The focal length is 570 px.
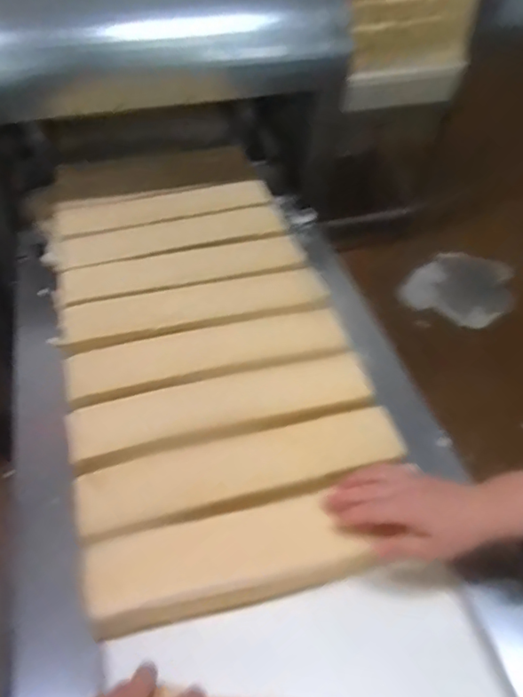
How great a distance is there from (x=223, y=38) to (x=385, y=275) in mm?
1622

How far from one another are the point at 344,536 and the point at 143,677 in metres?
0.23

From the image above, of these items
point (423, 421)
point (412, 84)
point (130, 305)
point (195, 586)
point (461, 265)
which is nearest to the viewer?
point (195, 586)

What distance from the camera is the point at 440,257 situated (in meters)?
2.29

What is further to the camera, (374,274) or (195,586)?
(374,274)

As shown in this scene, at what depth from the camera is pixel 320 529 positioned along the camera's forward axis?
60.5 cm

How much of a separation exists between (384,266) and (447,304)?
0.34 metres

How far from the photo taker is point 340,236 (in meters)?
2.31

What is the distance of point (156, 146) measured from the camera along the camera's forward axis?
45.38 inches

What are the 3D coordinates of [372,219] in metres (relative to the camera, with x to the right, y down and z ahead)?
(0.447, -0.519, 2.288)

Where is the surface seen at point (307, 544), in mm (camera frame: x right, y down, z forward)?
(48, 206, 599)

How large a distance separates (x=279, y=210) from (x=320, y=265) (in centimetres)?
13.8

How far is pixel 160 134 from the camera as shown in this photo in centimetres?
113.8

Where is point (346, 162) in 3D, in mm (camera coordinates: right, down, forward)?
(348, -759, 2315)

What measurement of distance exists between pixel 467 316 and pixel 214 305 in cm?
159.6

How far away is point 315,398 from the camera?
2.358ft

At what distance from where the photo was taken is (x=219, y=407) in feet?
2.40

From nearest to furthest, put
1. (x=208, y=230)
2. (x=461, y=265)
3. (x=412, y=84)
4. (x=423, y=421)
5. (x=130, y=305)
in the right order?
(x=423, y=421), (x=130, y=305), (x=208, y=230), (x=412, y=84), (x=461, y=265)

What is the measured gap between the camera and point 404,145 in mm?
2314

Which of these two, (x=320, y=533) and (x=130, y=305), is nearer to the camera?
(x=320, y=533)

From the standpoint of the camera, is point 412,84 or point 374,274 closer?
point 412,84

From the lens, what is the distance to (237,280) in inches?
35.12

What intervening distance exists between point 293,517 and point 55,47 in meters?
0.76
